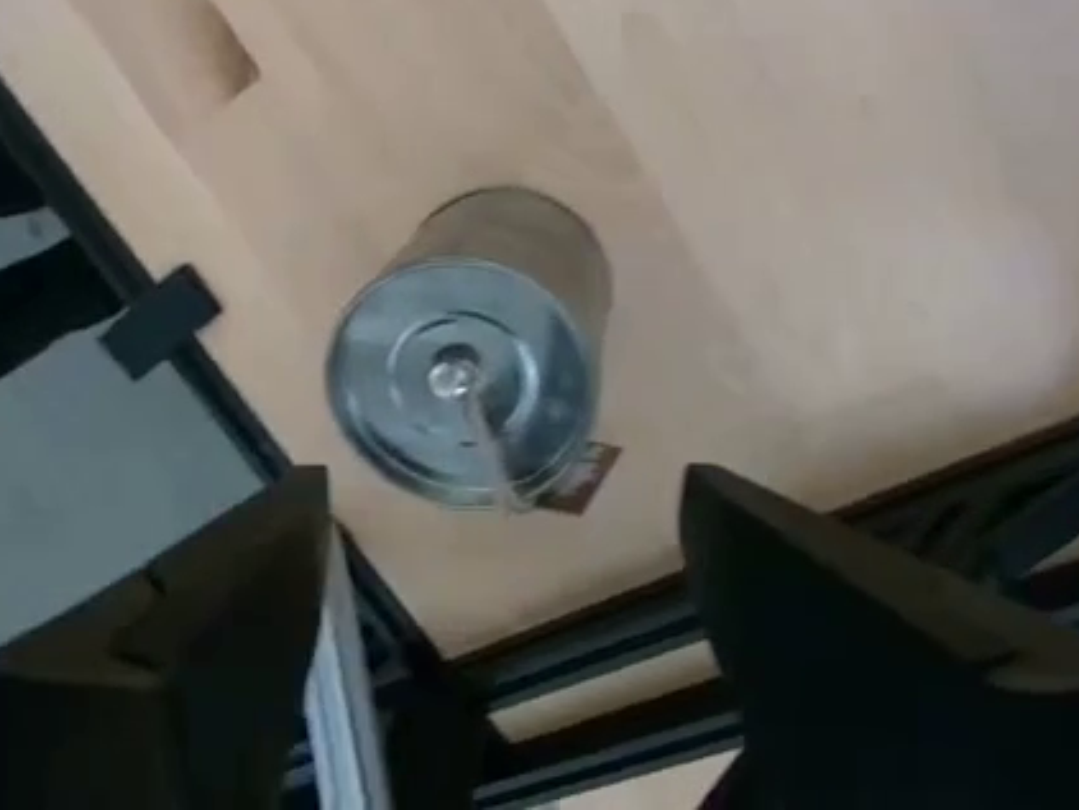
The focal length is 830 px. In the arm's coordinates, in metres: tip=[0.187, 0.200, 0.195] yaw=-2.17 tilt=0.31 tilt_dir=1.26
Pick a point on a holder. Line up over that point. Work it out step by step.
Holder: pixel (464, 389)
Where the gripper would land: (626, 173)
Error right in the picture ~ -0.030 m
Error up in the picture ~ -0.039 m
Picture right, in the arm's axes = (cos(yaw), sin(yaw)) = (cos(-2.17), sin(-2.17)) = (-0.564, -0.826)
Picture up, in the arm's axes = (-sin(yaw), cos(yaw)) = (0.826, -0.564)
Move = error right * picture right + error up * picture up = -0.030 * (-0.564, -0.826) + (-0.039) * (0.826, -0.564) = (-0.015, 0.047) m
Target = tip + move = (0.187, 0.200) + (-0.015, 0.047) = (0.172, 0.247) m
Distance to move = sqrt((-0.015)**2 + 0.047**2) = 0.049 m
Lined up already (within 0.02 m)? 0.049 >= 0.02, so no
